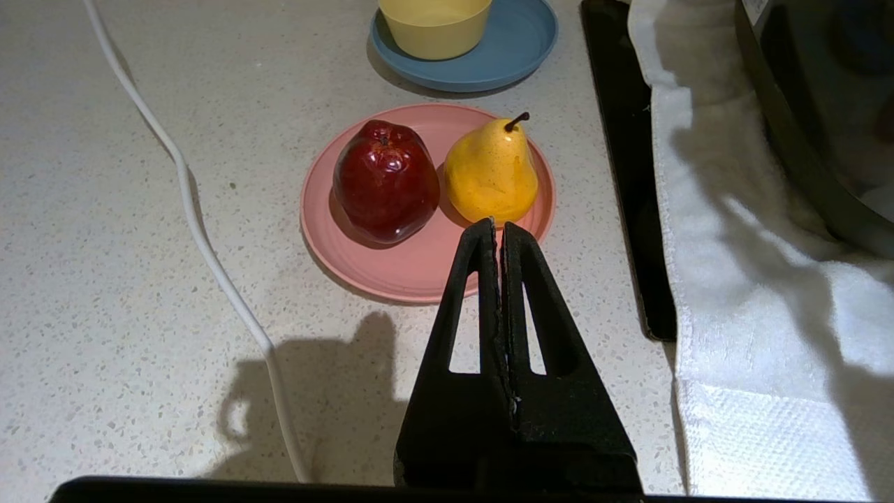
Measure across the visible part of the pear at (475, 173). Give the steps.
True size: about 6.6 cm
Edge pixels: (445, 178), (533, 166)
Size in pixels = sqrt((533 - 445)^2 + (178 - 166)^2) = 89 px
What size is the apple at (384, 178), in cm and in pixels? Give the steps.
True size: about 8.1 cm
Edge pixels: (356, 135), (417, 230)
Size in pixels = sqrt((417 - 356)^2 + (230 - 135)^2) = 113 px
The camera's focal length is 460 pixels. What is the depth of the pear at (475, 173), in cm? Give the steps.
Distance from the camera = focal length * true size / size in pixels = 460 * 6.6 / 89 = 34.1 cm
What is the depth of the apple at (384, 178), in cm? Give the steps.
Distance from the camera = focal length * true size / size in pixels = 460 * 8.1 / 113 = 33.0 cm
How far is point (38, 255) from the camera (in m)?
0.37
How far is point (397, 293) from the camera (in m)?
0.33
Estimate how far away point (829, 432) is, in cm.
28.7
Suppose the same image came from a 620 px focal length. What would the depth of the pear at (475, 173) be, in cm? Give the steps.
Distance from the camera = focal length * true size / size in pixels = 620 * 6.6 / 89 = 46.0 cm
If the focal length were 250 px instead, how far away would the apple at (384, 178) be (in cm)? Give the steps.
Distance from the camera = focal length * true size / size in pixels = 250 * 8.1 / 113 = 17.9 cm
